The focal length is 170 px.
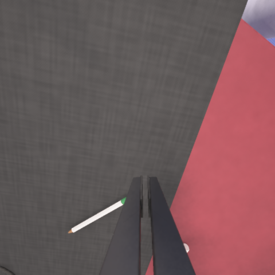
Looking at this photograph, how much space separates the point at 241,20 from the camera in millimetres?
162

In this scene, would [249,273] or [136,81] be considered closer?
[136,81]

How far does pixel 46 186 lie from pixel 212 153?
228 mm

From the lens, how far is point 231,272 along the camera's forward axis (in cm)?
32.7

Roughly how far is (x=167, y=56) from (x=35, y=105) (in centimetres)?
15.3

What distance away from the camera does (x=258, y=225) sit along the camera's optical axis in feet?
0.900

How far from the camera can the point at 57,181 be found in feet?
0.790

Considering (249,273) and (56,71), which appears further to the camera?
(249,273)

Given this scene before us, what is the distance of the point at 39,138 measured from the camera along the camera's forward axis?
8.44 inches

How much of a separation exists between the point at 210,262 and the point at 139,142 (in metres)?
0.276

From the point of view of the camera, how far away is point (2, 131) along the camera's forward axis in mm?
211

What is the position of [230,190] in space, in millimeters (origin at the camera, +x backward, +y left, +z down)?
(-246, -133, 76)

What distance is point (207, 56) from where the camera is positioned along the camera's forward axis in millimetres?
175

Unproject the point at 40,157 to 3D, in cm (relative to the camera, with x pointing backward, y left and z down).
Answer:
(-22.5, 12.3, 2.5)

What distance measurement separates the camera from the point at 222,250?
0.986ft

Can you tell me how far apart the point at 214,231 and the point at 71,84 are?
0.985 ft
